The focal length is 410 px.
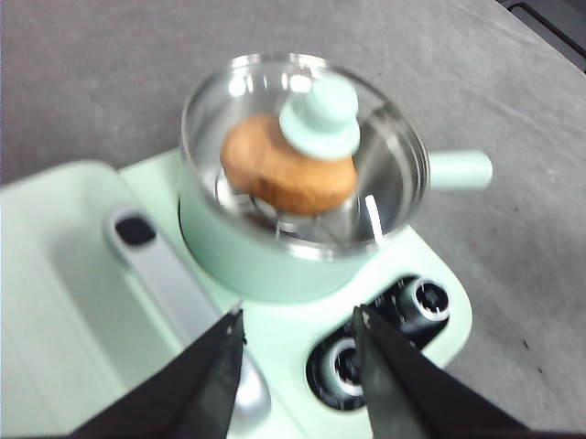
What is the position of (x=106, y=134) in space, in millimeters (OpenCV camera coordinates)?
(-182, -81, 394)

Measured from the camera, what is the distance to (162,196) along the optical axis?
0.304 metres

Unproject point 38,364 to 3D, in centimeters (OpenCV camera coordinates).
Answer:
(-13.2, 7.3, 21.1)

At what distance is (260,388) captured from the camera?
0.202 metres

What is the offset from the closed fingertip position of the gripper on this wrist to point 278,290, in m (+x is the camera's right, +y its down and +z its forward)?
(-0.015, 0.017, 0.149)

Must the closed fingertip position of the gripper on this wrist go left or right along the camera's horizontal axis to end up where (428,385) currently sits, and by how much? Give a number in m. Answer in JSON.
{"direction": "right", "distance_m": 0.023}

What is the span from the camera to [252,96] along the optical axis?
297mm

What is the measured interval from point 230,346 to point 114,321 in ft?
0.516

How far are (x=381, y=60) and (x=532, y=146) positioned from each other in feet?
0.764

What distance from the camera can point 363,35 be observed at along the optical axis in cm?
59.1

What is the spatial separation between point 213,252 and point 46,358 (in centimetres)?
10.2

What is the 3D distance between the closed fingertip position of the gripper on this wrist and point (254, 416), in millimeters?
106

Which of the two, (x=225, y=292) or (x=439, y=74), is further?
(x=439, y=74)

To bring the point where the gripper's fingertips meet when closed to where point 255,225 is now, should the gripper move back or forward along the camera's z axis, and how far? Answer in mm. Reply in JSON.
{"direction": "forward", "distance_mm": 101}

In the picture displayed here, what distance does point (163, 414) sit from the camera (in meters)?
0.072

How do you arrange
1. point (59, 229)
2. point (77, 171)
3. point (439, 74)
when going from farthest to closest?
point (439, 74) > point (77, 171) > point (59, 229)

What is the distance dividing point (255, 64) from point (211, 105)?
4.5 cm

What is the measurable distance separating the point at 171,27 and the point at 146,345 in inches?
15.94

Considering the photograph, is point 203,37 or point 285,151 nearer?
point 285,151

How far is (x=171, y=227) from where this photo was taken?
11.50 inches

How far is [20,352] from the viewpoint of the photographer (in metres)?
0.212

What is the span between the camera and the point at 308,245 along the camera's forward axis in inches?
8.83

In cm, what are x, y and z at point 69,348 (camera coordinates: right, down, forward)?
(-12.0, 6.7, 21.8)

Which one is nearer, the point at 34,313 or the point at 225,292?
the point at 34,313

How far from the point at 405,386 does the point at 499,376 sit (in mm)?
352

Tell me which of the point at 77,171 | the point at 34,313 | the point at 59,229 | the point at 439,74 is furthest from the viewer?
the point at 439,74

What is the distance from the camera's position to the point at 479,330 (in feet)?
1.288
